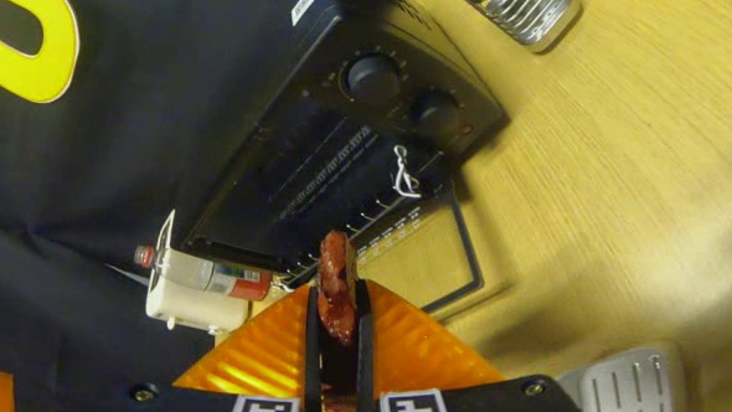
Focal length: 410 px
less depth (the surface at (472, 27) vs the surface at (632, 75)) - The surface at (632, 75)
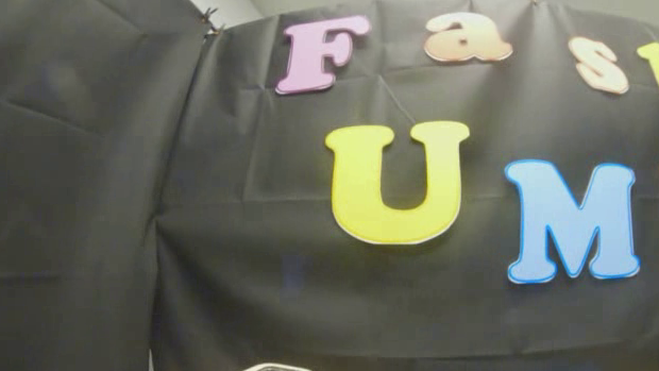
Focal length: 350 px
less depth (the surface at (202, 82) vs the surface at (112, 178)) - The surface at (112, 178)
